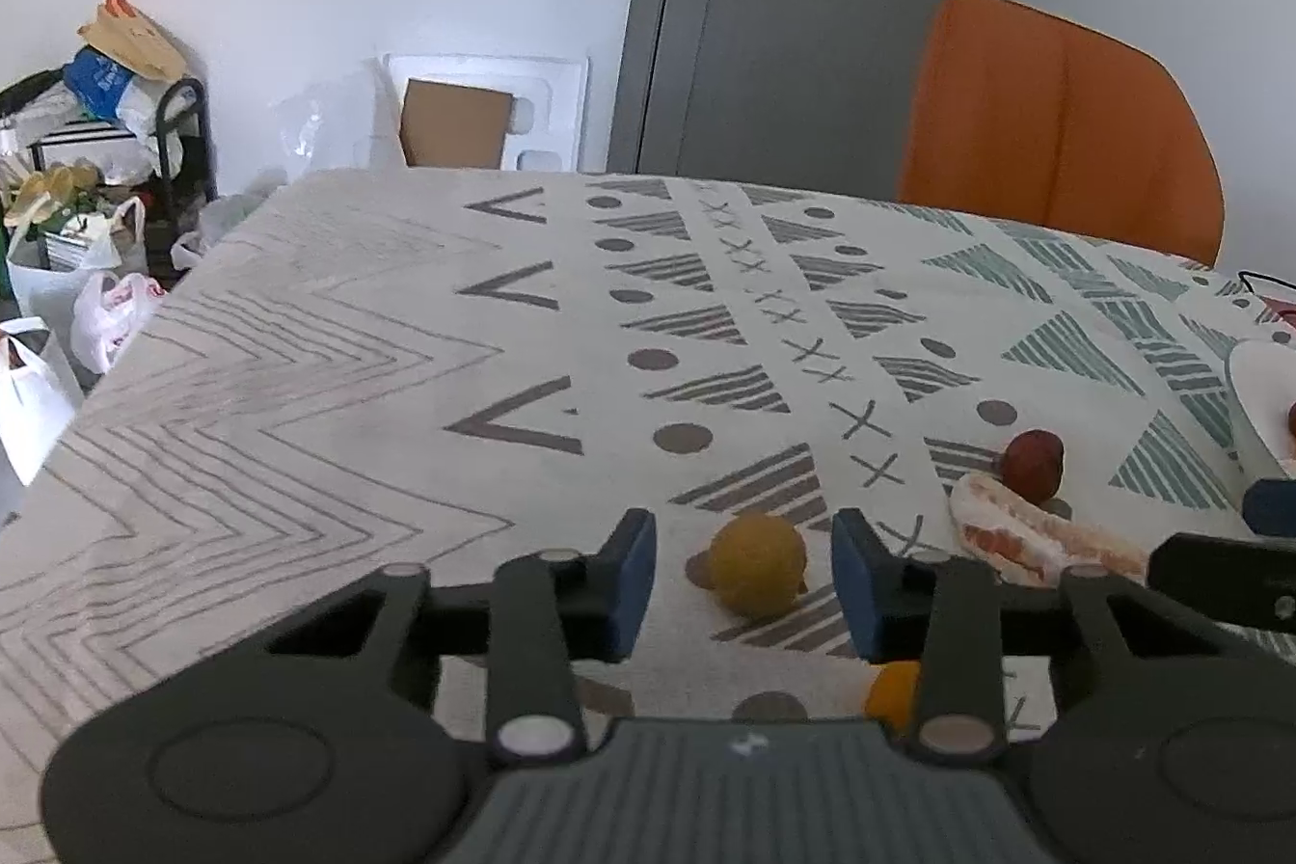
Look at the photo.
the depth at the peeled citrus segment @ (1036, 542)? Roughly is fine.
That's 0.20 m.
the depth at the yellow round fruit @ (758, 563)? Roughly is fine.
That's 0.17 m.
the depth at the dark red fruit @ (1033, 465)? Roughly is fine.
That's 0.23 m.
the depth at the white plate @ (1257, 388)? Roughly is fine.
That's 0.30 m.
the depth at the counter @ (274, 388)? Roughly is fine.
That's 0.21 m.
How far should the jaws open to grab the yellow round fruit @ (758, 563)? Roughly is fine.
My estimate is 0.03 m.
